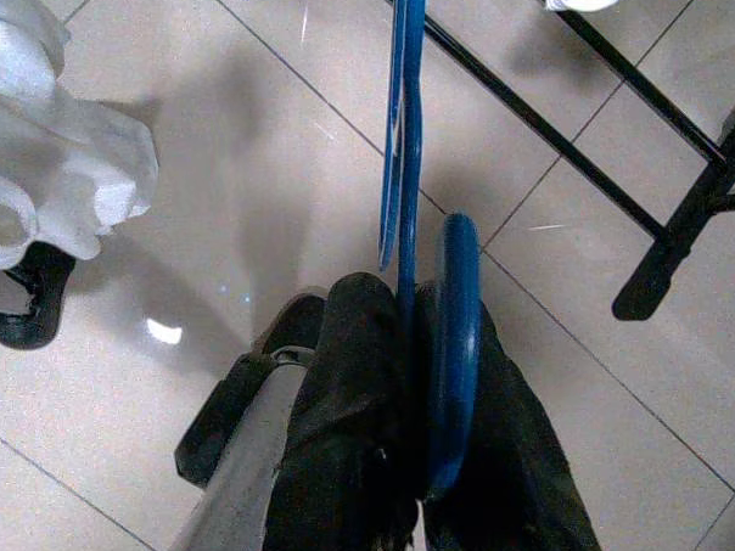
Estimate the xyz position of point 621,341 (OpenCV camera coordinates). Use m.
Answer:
(0.356, 0.092, 0.685)

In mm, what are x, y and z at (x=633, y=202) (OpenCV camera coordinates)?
(365, -100, 668)

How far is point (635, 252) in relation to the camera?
67.5 centimetres

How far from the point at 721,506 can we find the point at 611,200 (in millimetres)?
482

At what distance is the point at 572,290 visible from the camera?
670mm

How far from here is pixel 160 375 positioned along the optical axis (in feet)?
2.006

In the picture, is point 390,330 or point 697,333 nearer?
point 390,330

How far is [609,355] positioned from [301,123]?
1.727 feet

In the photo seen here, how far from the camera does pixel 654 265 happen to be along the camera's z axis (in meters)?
0.672

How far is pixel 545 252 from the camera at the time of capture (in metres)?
0.663

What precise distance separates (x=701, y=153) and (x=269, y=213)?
59.9 cm

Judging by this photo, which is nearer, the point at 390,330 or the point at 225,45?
the point at 390,330

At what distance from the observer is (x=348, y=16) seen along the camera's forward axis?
2.040 ft

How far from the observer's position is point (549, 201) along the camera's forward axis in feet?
2.156

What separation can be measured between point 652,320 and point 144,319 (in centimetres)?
68.7

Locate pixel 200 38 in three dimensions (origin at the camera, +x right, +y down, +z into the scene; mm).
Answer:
(-210, -297, 604)

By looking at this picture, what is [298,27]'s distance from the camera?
0.617m

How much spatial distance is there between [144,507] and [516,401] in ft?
2.253

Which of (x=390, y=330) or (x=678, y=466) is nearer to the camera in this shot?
(x=390, y=330)

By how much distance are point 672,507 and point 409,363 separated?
0.841 metres

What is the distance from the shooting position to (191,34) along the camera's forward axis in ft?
1.977
